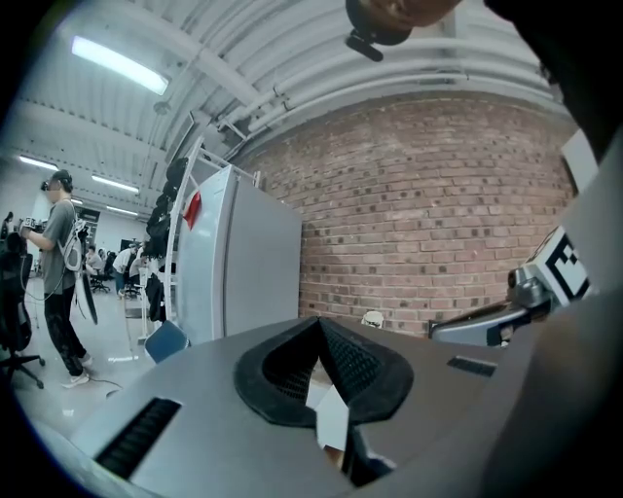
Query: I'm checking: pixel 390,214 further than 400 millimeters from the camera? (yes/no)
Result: yes
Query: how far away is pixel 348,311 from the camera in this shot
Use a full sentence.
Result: Pixel 348,311 appears at a camera distance of 779 millimeters.
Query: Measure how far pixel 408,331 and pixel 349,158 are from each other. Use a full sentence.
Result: The distance from pixel 408,331 to pixel 349,158 is 1100 millimeters.
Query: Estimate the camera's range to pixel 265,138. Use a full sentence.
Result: The camera is separated from pixel 265,138 by 1435 millimeters.
